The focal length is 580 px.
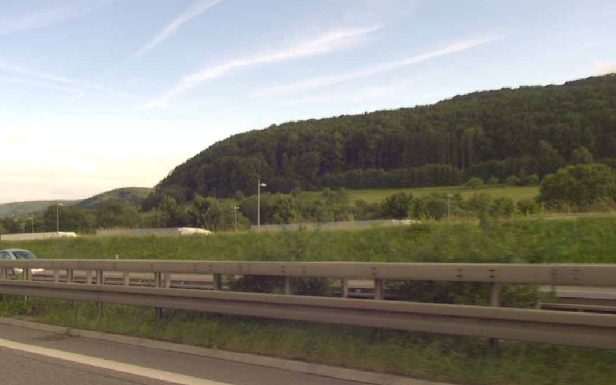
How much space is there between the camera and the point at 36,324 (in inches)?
398

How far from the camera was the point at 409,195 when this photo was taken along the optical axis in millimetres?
80982

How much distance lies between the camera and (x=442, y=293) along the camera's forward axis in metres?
7.17

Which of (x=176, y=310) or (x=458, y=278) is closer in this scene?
(x=458, y=278)

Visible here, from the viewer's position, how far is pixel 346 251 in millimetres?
31416

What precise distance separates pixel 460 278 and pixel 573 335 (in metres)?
1.18

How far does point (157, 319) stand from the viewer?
9.51 meters

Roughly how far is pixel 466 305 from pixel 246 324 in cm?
330

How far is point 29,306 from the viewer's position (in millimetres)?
11512

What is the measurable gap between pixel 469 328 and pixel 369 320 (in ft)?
3.61

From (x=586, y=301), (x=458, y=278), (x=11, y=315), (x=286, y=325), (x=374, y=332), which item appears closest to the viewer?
(x=458, y=278)

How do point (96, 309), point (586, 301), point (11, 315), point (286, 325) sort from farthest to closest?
point (11, 315), point (96, 309), point (286, 325), point (586, 301)

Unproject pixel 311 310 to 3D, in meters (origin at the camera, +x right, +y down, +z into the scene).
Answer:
(0.04, 1.42, 7.14)

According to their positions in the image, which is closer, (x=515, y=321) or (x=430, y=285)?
(x=515, y=321)

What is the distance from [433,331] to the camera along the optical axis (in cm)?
623

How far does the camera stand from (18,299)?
12.2 m

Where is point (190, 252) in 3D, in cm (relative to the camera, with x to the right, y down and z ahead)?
(-801, 394, 3807)

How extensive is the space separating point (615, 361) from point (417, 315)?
5.97 ft

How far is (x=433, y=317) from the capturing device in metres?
6.32

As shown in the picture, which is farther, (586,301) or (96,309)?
(96,309)

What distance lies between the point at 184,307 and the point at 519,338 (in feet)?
15.1

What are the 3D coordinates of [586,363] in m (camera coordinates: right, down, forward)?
(2.65, 1.62, 5.85)

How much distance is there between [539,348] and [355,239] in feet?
85.4
